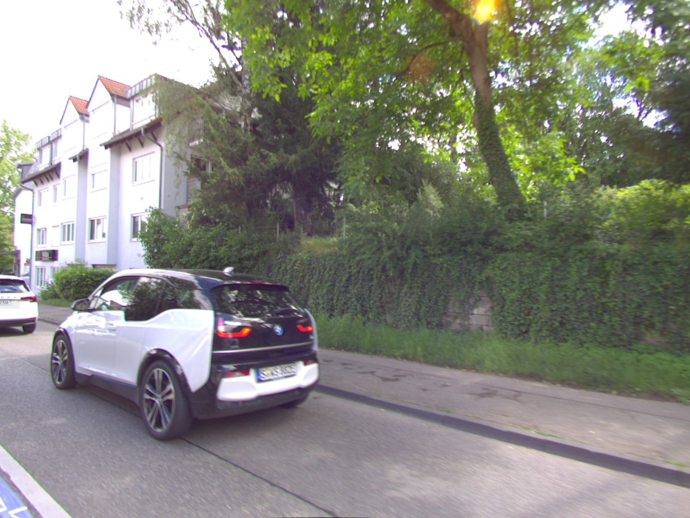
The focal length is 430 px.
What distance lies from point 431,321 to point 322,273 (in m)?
3.21

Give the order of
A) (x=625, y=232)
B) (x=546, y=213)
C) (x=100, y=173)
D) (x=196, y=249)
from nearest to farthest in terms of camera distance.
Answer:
1. (x=625, y=232)
2. (x=546, y=213)
3. (x=196, y=249)
4. (x=100, y=173)

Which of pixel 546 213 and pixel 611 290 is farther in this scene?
pixel 546 213

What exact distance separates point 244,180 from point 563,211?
24.6 ft

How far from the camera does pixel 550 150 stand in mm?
9859

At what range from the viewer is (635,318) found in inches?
286

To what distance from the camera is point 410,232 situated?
968cm

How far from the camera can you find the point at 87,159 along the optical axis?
23.8 m

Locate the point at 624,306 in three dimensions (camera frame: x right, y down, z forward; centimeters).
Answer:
(465, 76, 741)

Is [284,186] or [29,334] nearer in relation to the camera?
[29,334]

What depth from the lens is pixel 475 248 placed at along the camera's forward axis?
9.04 meters

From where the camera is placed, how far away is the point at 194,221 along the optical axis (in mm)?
14925

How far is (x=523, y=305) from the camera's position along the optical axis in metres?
8.28

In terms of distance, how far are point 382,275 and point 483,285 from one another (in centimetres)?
234

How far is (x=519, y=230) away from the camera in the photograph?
336 inches

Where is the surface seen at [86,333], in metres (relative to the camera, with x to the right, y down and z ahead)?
(-6.33, 1.76, 10.26)

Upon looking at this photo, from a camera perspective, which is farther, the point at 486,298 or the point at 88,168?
the point at 88,168

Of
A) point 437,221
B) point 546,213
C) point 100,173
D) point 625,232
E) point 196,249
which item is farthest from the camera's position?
point 100,173

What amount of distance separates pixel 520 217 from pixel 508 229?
2.39ft

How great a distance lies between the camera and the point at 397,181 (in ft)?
37.7

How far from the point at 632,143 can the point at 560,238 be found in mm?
3218

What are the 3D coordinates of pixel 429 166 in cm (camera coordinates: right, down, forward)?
(375, -400, 1945)

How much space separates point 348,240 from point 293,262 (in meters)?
2.11
